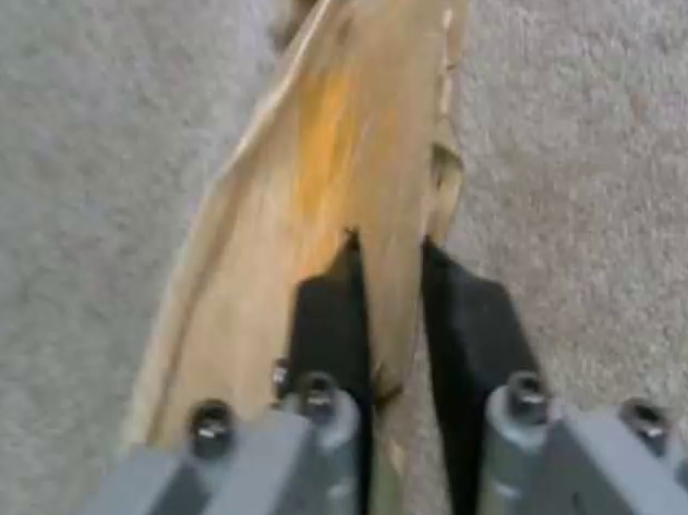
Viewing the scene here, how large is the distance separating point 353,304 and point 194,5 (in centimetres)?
18.2

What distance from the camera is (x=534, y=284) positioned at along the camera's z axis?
0.617 ft

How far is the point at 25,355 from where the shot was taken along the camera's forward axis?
191 millimetres

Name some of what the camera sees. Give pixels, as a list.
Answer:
- peel (333, 168)

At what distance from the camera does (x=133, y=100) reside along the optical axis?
0.229 meters

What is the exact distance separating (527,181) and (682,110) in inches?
2.70

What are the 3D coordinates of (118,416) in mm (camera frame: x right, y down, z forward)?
(-78, 41, 181)

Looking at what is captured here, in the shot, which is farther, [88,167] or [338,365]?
[88,167]

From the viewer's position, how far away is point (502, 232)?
0.643ft

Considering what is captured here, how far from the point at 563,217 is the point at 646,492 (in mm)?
143

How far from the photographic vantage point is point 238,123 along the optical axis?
0.221 meters

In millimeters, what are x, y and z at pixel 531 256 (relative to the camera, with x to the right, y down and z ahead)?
(68, 0, 192)

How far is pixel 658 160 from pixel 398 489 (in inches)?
5.42

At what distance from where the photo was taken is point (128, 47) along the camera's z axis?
24.1 cm

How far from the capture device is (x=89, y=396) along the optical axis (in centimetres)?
18.4

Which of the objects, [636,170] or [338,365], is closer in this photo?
[338,365]

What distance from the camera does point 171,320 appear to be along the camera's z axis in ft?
0.589
